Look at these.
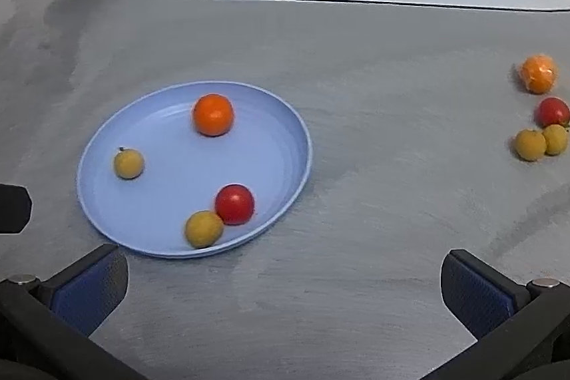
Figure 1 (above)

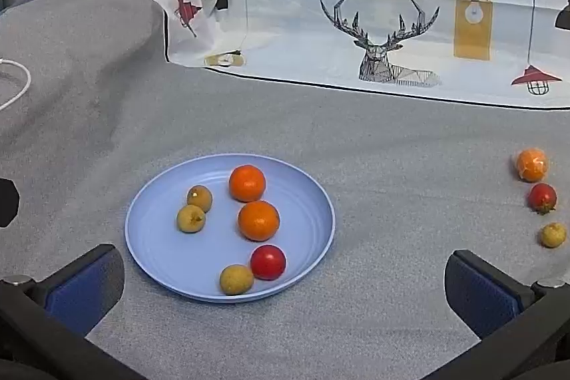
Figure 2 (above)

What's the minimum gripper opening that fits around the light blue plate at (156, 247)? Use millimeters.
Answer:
198 millimetres.
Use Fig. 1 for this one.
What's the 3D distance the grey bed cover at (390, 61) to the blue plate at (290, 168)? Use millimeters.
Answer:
185 millimetres.
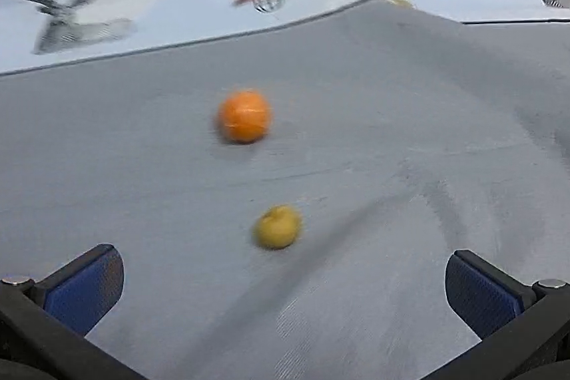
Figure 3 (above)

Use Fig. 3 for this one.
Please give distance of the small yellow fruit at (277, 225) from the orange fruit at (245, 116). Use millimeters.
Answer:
100 millimetres.
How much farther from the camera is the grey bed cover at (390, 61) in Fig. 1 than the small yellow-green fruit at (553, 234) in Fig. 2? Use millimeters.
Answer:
79 millimetres.
